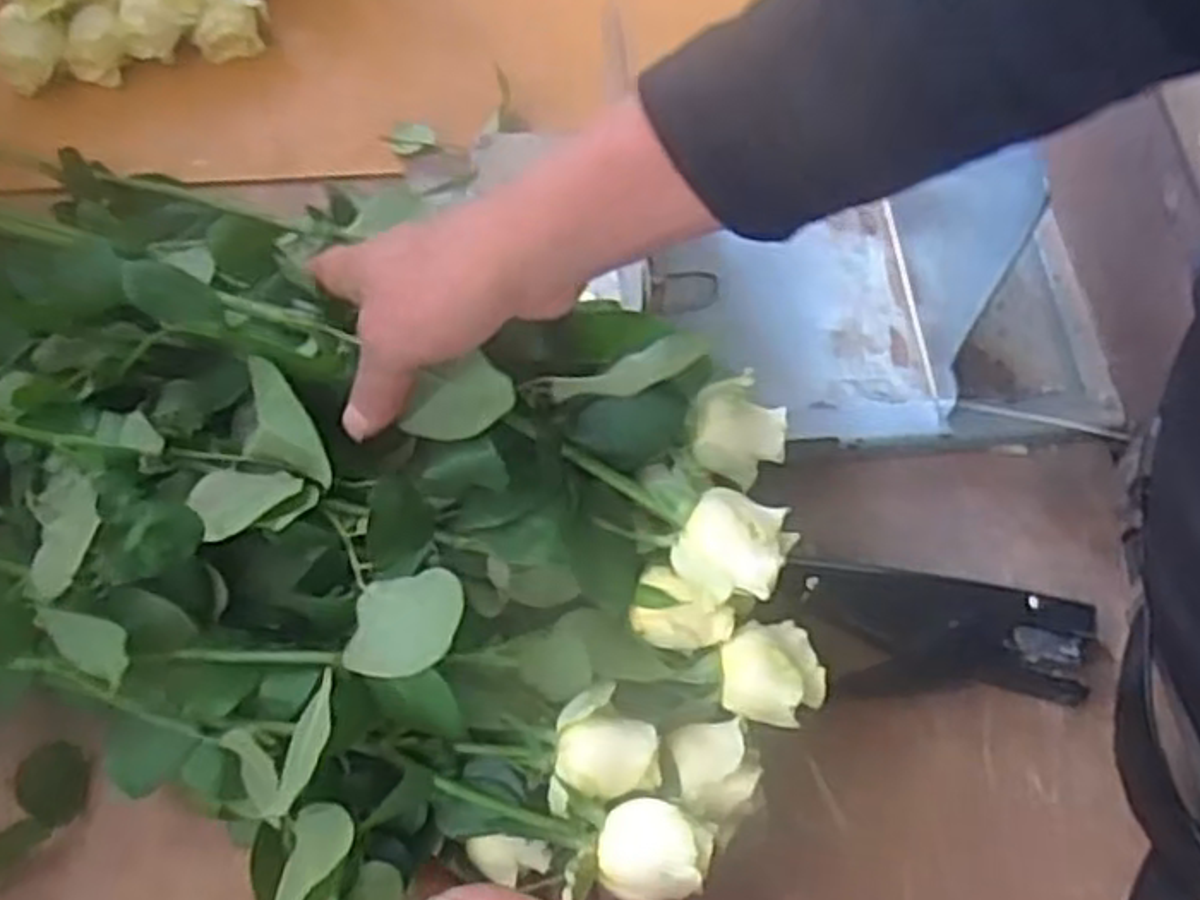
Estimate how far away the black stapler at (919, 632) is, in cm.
55.2
